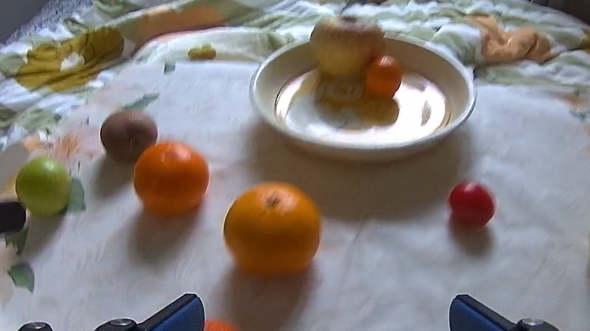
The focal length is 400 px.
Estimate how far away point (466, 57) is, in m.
0.73
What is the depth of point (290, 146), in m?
0.32
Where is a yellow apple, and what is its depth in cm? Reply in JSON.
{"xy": [345, 43], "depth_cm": 33.5}
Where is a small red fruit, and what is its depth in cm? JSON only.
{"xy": [471, 203], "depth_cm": 25.0}
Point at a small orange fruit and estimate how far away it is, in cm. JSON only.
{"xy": [383, 75], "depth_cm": 33.4}
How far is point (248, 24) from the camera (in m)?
0.90
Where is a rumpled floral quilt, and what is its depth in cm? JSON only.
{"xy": [53, 55], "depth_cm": 82.6}
